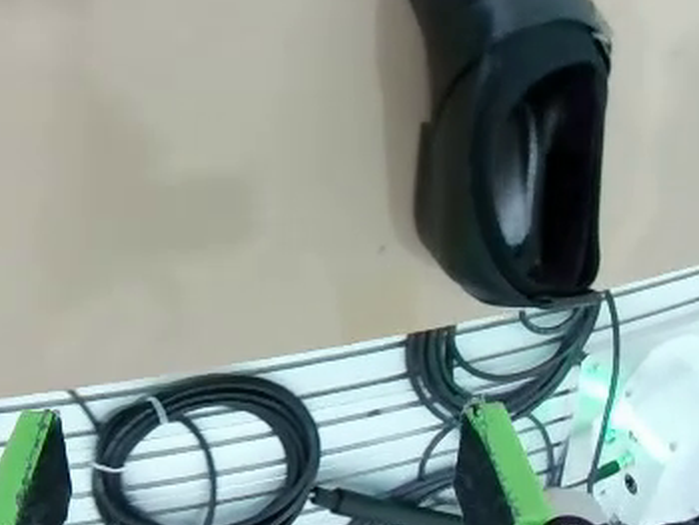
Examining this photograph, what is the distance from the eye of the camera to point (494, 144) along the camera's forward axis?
0.898 ft

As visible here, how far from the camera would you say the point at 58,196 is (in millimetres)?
303

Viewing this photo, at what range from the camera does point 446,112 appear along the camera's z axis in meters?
0.290

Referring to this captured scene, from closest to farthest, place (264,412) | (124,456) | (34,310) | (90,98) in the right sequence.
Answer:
1. (90,98)
2. (34,310)
3. (124,456)
4. (264,412)

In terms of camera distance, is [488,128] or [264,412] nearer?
[488,128]

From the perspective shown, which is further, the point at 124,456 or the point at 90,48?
the point at 124,456

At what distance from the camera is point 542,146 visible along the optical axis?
0.291m

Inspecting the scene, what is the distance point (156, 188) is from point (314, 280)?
0.092m

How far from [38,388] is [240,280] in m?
0.116

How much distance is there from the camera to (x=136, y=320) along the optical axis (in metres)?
0.337

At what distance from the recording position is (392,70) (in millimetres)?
334

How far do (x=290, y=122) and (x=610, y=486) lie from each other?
542 mm

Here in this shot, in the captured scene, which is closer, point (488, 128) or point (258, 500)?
point (488, 128)

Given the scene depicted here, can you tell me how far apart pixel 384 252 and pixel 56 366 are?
0.174 metres

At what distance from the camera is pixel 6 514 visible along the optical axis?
9.9cm

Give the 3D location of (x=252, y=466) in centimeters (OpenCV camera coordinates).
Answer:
(-7.5, 16.4, 56.1)

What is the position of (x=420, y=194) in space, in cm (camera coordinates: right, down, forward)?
(3.5, -3.3, 34.9)

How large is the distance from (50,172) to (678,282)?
571mm

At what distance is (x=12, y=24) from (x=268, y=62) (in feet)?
0.377

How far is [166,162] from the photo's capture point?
12.37 inches

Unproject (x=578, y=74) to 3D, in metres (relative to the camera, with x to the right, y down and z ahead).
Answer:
(0.093, -0.073, 0.272)

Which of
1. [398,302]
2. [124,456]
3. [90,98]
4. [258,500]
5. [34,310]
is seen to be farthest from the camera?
[258,500]

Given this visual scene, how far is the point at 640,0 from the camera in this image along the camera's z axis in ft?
1.205
